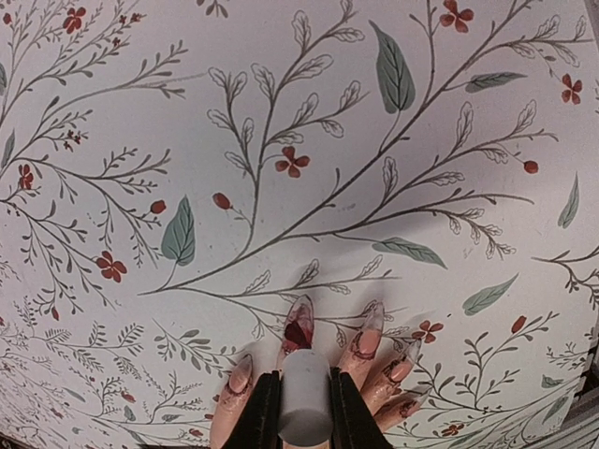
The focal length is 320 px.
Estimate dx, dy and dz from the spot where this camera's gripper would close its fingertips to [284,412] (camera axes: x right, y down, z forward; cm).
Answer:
(-0.6, -0.5, -2.4)

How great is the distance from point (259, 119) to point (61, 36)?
0.370ft

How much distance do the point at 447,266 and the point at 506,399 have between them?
12.6cm

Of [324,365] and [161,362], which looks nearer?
[324,365]

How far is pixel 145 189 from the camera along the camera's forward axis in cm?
12.8

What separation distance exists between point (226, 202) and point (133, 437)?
24.5 cm

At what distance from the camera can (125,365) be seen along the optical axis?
0.564ft

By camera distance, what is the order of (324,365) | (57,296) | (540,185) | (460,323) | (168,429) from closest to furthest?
1. (324,365)
2. (540,185)
3. (460,323)
4. (57,296)
5. (168,429)

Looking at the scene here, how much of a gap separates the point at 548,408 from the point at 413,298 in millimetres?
176

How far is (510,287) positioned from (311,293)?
0.320 ft

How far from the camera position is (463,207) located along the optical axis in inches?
4.67

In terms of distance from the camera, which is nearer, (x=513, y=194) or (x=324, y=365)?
(x=324, y=365)

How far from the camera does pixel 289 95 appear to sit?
111 mm

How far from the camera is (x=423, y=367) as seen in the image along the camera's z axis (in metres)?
0.150

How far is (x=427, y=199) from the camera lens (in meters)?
0.119

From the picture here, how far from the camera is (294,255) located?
133 mm

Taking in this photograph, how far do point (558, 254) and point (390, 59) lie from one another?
12.2cm

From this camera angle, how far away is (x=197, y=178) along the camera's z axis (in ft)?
0.409

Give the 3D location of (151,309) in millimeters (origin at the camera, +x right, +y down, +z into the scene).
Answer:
(-79, 46, 151)

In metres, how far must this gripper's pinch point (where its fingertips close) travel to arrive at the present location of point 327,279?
0.051

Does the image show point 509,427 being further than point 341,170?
Yes

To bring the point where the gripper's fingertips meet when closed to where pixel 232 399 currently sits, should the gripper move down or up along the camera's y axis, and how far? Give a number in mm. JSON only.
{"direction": "down", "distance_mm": 42}

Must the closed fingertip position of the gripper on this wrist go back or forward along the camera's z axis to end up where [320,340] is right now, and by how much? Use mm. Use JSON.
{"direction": "forward", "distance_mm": 54}

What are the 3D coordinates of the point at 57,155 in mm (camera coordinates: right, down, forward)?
(-122, -33, 126)

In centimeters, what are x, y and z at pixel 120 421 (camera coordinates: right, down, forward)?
(-15.2, 16.8, 20.3)

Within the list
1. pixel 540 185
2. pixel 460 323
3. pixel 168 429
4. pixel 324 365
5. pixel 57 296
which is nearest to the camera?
pixel 324 365

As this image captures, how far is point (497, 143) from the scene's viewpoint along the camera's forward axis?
10.8 cm
